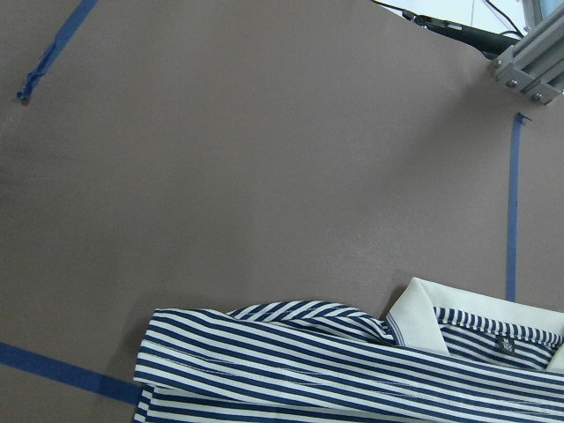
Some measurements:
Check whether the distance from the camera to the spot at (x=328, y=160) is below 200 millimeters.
no
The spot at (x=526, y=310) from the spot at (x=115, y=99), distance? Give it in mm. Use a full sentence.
The vector from the spot at (x=526, y=310) to the spot at (x=115, y=99) has a length of 358 millimeters.
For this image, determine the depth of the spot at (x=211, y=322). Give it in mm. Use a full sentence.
The range from the camera to the spot at (x=211, y=322) is 251 millimeters.
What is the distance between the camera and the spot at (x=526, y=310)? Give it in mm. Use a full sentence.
The spot at (x=526, y=310) lies at roughly 331 millimeters from the camera.
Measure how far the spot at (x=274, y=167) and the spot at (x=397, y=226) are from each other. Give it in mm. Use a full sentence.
Going straight from the spot at (x=274, y=167) to the spot at (x=397, y=226) covers 108 millimeters.
